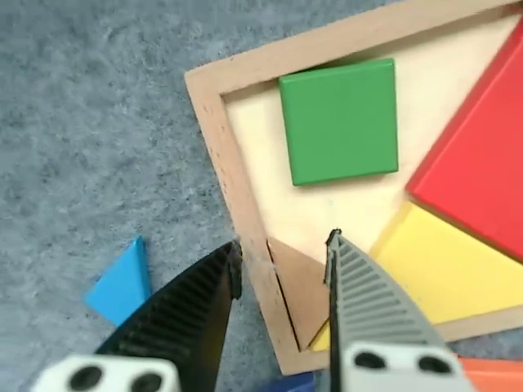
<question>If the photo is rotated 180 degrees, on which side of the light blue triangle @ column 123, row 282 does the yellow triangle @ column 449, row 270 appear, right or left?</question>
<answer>left</answer>
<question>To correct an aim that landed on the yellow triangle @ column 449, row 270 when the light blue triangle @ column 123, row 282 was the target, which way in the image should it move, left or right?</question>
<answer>left</answer>
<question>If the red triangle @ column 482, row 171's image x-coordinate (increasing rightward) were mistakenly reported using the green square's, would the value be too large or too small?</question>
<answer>too small</answer>
